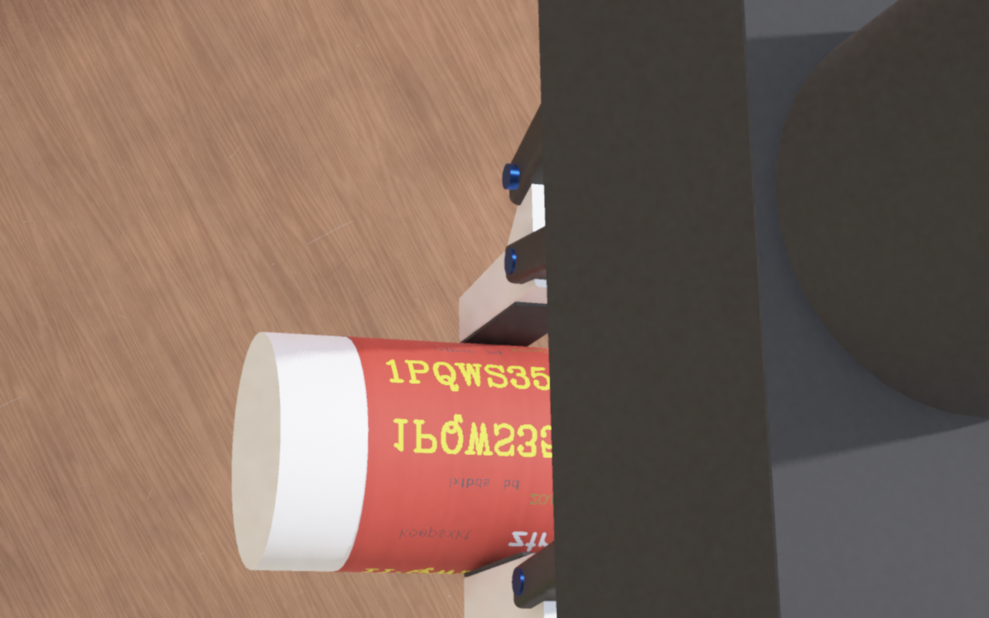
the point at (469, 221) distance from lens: 51.8 inches
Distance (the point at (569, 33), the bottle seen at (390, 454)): 3.7 inches
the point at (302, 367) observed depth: 12.6 inches
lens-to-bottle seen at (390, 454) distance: 12.5 inches
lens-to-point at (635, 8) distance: 9.1 inches
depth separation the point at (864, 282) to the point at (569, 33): 2.8 inches
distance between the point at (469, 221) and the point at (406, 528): 39.4 inches
